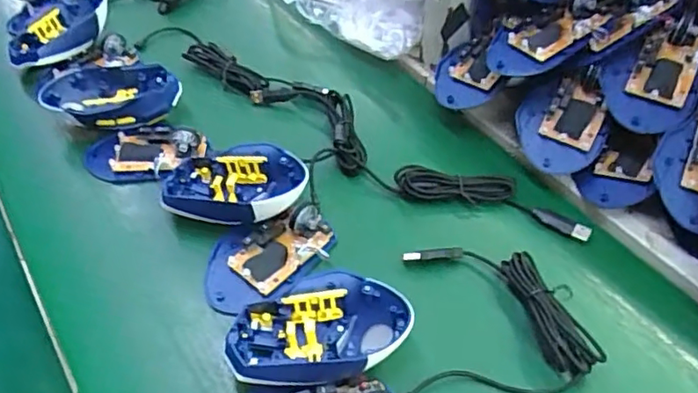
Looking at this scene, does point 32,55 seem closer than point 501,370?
No

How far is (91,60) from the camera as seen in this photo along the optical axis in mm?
625

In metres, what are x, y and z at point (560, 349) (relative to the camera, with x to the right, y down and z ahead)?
(0.140, 0.101, 0.385)

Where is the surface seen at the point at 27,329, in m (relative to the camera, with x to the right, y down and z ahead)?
(-0.226, 0.093, 0.408)

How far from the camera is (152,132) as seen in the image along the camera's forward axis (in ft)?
1.754

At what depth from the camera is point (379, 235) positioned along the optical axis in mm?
482

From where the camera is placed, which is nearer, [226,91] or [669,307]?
[669,307]

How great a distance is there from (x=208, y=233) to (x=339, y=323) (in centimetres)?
14.2

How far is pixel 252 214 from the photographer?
44.9 cm

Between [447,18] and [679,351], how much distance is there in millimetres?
335

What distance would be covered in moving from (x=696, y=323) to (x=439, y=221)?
0.657 feet

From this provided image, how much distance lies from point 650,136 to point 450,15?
0.673 feet

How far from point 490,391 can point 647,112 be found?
258 millimetres

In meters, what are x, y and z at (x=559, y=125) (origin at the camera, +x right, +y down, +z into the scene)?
(0.178, -0.060, 0.491)

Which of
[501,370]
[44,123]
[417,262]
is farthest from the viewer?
[44,123]

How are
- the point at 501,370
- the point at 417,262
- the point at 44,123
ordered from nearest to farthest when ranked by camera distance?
1. the point at 501,370
2. the point at 417,262
3. the point at 44,123

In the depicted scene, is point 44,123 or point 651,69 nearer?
point 651,69

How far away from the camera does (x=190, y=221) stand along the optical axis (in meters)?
0.482

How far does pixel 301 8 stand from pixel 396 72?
0.136m

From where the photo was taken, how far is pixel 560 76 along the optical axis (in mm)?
505

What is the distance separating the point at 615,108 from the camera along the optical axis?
480 mm

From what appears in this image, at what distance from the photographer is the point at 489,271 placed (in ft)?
1.479

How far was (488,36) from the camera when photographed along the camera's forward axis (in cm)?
56.0
